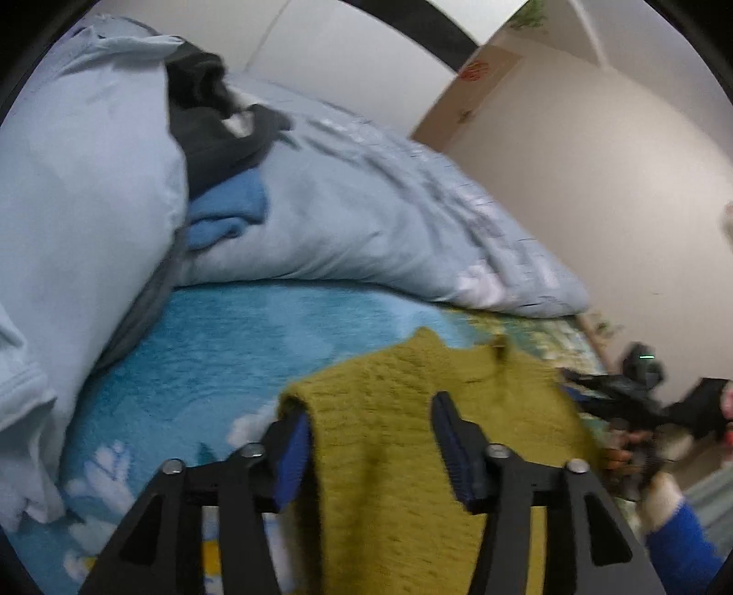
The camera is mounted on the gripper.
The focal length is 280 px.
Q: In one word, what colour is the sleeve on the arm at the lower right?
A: Blue
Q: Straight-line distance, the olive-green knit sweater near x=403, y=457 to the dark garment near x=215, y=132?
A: ~23.9 centimetres
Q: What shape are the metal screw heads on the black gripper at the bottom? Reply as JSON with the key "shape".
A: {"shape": "round"}
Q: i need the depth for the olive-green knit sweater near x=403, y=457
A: ~14.5 centimetres
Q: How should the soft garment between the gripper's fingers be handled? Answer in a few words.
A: Grip a fold gently, without snagging it
